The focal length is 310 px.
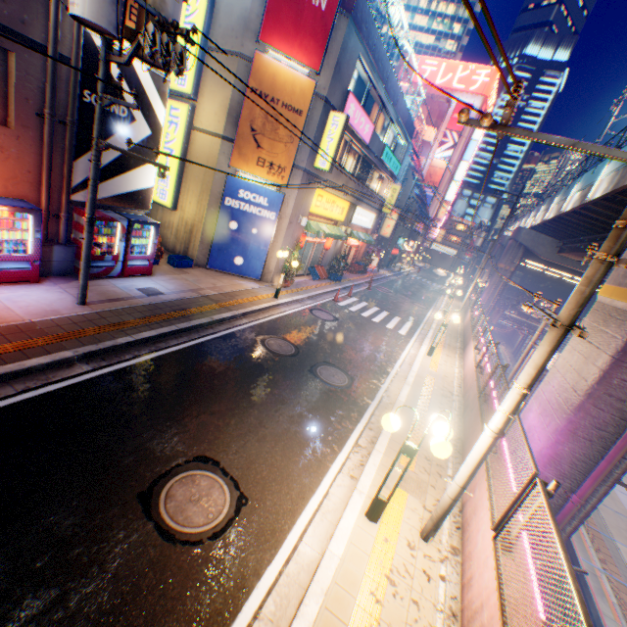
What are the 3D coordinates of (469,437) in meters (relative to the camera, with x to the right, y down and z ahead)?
(3.97, 3.15, 7.97)

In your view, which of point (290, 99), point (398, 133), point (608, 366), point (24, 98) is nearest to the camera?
point (608, 366)

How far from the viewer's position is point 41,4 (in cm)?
723

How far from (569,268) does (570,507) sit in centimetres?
3430

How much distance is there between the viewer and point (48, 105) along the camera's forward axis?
25.7ft

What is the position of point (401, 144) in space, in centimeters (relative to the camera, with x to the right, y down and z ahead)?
(750, -1445, 2681)

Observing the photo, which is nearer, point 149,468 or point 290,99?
point 149,468

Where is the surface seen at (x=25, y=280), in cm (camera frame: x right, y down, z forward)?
(-781, -89, 852)

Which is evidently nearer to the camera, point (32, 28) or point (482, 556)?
point (482, 556)

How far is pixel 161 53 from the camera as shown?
19.7 feet

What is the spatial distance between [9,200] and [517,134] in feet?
36.5

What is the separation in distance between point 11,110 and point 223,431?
9345 mm

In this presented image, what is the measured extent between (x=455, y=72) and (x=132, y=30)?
62.9m

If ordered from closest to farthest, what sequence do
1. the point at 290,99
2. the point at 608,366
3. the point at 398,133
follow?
the point at 608,366, the point at 290,99, the point at 398,133

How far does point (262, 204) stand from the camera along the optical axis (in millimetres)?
14531

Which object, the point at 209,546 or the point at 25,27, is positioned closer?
the point at 209,546

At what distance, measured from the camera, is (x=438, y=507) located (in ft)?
16.9

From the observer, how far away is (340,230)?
2138 cm

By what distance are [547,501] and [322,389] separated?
5918 millimetres

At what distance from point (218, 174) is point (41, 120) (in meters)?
6.41

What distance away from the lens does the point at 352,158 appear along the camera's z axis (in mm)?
19969

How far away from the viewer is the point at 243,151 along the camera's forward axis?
13430mm

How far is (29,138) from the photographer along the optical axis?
316 inches
